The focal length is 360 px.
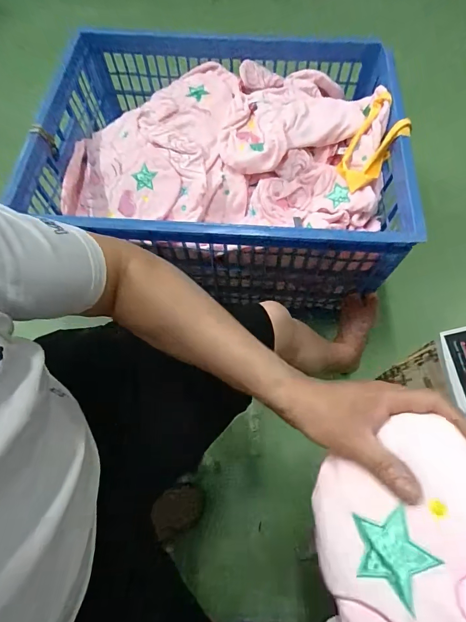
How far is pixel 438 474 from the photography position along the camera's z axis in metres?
0.284

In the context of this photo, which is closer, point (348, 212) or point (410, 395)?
point (410, 395)

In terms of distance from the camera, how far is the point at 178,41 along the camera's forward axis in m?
0.915

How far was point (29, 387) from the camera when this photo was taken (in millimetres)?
290

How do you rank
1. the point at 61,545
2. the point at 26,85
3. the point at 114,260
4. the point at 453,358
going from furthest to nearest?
1. the point at 26,85
2. the point at 453,358
3. the point at 114,260
4. the point at 61,545

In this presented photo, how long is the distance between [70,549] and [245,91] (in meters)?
1.044

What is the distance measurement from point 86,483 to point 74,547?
53 millimetres

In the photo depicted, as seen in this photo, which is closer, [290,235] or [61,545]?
[61,545]

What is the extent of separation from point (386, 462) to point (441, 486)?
0.041 m

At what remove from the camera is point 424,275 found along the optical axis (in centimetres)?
225.9

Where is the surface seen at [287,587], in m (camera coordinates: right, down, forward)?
(0.122, 0.606, 0.830)

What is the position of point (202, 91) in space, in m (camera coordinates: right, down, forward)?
(-0.081, -0.593, 0.958)

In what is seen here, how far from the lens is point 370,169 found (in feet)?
2.679

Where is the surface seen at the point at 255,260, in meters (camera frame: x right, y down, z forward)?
(0.052, -0.116, 0.824)

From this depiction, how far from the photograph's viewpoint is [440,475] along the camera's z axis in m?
0.283

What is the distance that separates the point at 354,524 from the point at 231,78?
41.87 inches

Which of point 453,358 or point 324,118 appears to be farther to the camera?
point 324,118

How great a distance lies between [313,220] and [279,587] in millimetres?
833

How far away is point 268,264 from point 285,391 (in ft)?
1.741

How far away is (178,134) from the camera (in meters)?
0.865

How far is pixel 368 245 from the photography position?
700mm

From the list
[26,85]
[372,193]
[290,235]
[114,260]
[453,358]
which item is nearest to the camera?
[114,260]

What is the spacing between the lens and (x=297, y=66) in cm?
99.7
